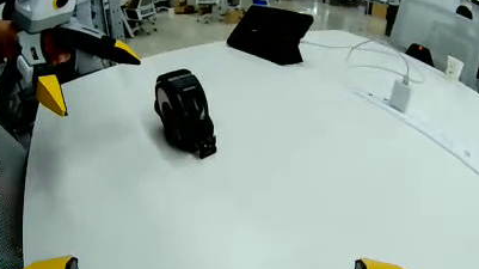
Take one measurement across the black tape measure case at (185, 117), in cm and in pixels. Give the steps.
Actual span ≈ 10.6 cm
Opposite edges: (170, 72), (197, 153)
Apparent span = √((197 − 170)² + (153 − 72)²) = 85 px
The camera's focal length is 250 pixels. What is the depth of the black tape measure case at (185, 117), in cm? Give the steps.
Depth = focal length × actual span ÷ apparent span = 250 × 10.6 ÷ 85 = 31.2 cm
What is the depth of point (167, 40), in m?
3.405
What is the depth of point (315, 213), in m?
0.228
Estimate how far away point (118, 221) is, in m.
0.226
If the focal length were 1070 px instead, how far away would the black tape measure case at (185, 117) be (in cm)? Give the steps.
Depth = focal length × actual span ÷ apparent span = 1070 × 10.6 ÷ 85 = 133.4 cm
